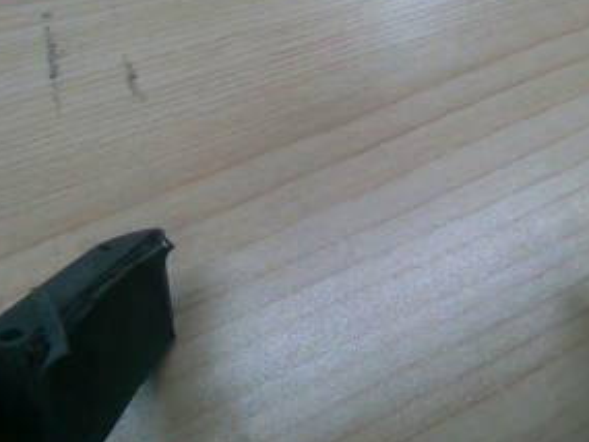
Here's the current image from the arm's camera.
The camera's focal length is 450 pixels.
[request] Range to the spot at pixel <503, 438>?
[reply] 8.6 cm
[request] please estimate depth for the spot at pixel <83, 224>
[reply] 11.6 cm
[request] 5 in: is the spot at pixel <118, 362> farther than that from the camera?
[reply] no
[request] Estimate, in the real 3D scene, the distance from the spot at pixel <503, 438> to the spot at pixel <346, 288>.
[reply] 4.4 cm
